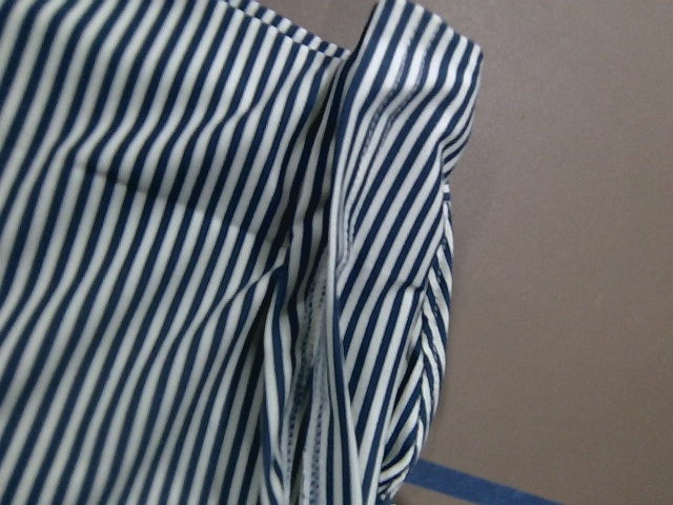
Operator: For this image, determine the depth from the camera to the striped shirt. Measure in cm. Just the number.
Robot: 16.2
